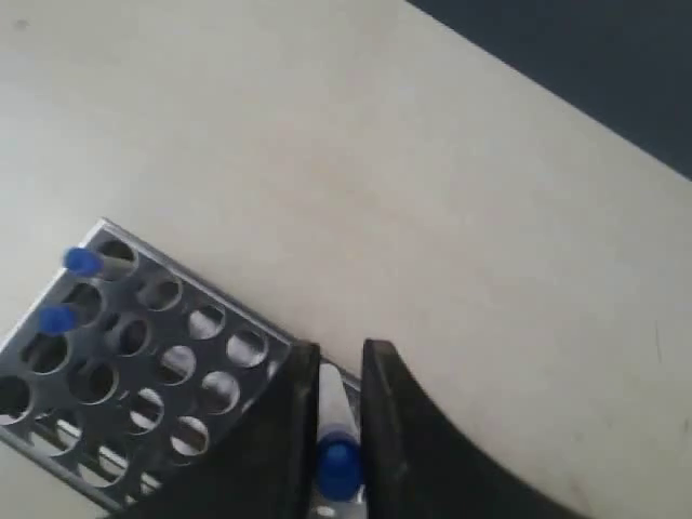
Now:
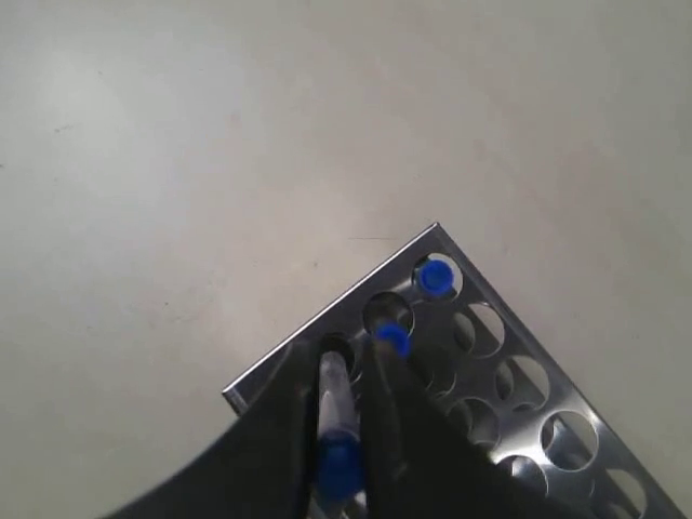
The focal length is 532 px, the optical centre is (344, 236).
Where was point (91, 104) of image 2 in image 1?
out of view
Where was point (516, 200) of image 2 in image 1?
[227, 180]
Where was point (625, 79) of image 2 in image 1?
[294, 59]
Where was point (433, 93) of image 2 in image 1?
[134, 110]
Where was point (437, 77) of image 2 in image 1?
[135, 95]
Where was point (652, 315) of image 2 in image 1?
[352, 237]
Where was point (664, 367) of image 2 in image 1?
[369, 273]
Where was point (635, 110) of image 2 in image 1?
[307, 82]
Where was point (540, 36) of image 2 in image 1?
[216, 39]
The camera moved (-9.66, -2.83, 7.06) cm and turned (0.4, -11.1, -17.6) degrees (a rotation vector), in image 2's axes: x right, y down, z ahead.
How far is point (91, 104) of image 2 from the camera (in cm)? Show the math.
Same point in image 1: out of view, so can't triangulate
Depth by eye ≈ 32.4 cm
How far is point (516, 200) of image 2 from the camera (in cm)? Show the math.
Same point in image 1: (227, 180)
Lens distortion: small
With the camera's turn undone = (227, 180) rotated by (-0.4, 11.1, 17.6) degrees = (352, 168)
Shift in x = 352 − 516 = -164 px
Pixels from centre = 352 − 344 = 8 px
Depth = (focal length × move right − pixels from centre × move ahead) ÷ shift = (532 × (-9.66) − 8 × 7.06) ÷ (-164) = (-5139.12 − 56.48) ÷ (-164) = -5195.6 ÷ (-164) = 31.7 cm
